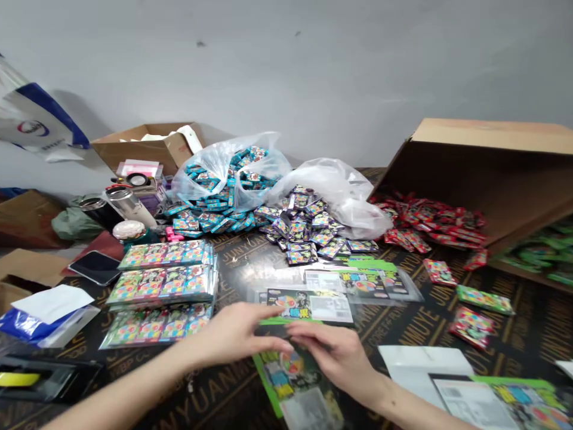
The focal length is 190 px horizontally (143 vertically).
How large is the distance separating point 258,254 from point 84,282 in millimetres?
498

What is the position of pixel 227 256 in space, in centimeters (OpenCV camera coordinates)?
(-18.1, 16.5, 54.7)

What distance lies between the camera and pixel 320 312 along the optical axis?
0.44 metres

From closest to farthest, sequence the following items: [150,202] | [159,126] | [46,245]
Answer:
[150,202] → [159,126] → [46,245]

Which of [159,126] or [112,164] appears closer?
[112,164]

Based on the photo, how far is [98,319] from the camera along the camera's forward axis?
14.41 inches

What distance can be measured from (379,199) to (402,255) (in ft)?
0.93

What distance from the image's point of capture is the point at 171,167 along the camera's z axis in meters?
0.64

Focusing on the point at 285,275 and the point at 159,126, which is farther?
the point at 159,126

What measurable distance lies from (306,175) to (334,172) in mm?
102

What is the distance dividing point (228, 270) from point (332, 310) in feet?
0.93

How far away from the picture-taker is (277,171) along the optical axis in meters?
0.65

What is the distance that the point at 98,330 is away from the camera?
348mm

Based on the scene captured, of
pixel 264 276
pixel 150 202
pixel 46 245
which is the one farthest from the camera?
pixel 46 245

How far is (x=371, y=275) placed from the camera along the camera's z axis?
0.53 meters

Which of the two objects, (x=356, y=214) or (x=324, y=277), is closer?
(x=324, y=277)

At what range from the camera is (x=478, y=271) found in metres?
0.61

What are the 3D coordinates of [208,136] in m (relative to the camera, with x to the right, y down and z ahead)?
(-0.407, -0.540, 0.911)

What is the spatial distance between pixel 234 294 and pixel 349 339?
0.30 m

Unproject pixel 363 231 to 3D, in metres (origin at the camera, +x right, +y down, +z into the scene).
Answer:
(0.233, 0.068, 0.641)

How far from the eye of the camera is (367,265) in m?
0.56

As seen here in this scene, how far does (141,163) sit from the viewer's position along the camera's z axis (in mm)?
596

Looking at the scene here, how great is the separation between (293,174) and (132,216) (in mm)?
517
